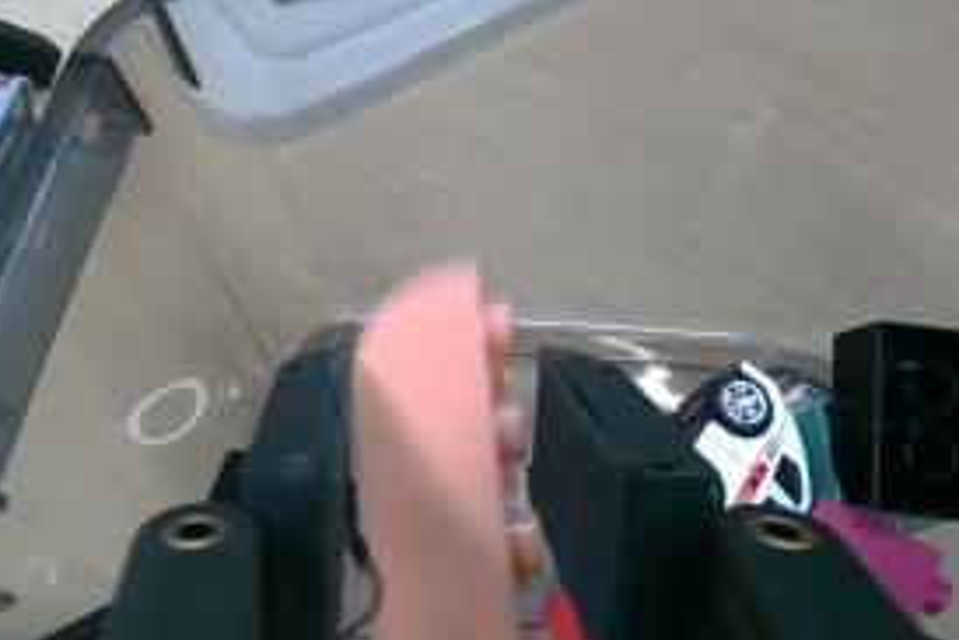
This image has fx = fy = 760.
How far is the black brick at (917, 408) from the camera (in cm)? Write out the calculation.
Physical size ≈ 4.7 cm
Opposite edges: (917, 326), (917, 515)
Size in the image = 515 - 326 = 189 px
Depth = focal length · physical size / size in the image = 760 · 4.7 / 189 = 18.9 cm
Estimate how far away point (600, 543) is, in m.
0.08
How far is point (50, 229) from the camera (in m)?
0.15
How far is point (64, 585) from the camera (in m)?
0.15
